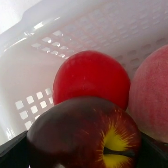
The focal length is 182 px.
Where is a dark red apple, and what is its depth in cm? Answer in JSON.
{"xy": [83, 146], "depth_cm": 10.1}
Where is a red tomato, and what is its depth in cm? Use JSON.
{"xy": [89, 81], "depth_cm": 15.1}
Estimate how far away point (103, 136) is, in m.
0.107
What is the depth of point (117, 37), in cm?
17.7
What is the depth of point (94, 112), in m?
0.111
